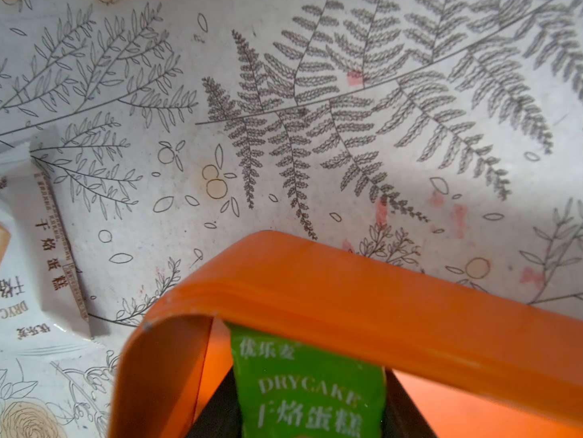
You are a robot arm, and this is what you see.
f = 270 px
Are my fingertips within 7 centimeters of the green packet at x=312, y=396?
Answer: Yes
